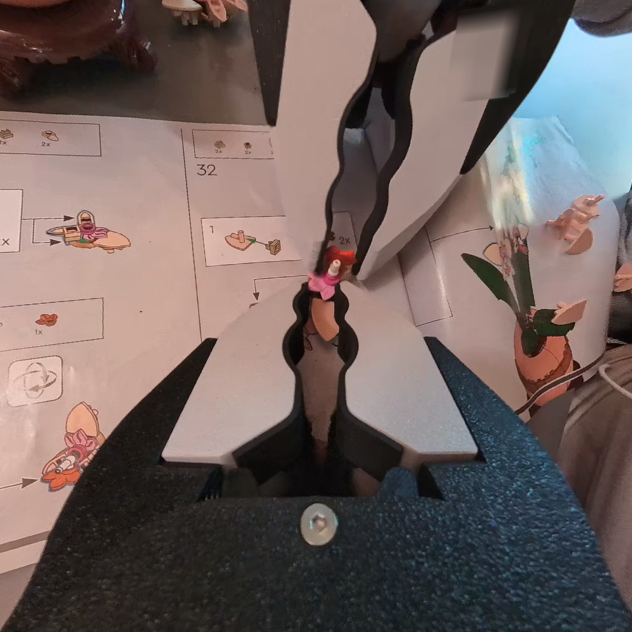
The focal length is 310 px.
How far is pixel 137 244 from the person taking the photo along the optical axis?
5.38 inches

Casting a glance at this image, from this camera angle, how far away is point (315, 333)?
0.144 meters

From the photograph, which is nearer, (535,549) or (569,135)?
(535,549)

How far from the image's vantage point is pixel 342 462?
132 millimetres

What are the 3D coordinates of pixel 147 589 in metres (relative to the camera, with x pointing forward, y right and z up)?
(0.045, -0.023, -0.038)

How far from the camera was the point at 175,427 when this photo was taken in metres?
0.071

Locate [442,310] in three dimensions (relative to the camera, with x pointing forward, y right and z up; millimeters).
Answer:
(149, 61, 3)

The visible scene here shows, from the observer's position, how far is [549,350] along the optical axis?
6.75 inches

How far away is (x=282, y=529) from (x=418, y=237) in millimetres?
141

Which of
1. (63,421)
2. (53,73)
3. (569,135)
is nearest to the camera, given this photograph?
(63,421)

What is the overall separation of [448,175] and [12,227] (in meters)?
0.171

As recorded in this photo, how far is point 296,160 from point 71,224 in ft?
0.334

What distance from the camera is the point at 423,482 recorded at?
0.205 feet

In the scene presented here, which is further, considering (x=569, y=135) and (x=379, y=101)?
(x=569, y=135)

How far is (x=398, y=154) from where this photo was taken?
0.112m

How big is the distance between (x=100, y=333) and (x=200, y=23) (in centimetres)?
18.4

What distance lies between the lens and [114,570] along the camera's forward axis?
1.83 inches

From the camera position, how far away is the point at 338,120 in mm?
99

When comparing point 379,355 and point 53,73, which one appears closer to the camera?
point 379,355

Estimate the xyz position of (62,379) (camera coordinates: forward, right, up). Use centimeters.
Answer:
(11.8, -9.4, -2.3)

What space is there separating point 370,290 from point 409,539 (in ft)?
0.388

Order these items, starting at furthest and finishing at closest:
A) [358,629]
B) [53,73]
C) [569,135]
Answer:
[569,135] > [53,73] > [358,629]

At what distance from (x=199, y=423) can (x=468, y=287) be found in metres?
0.131
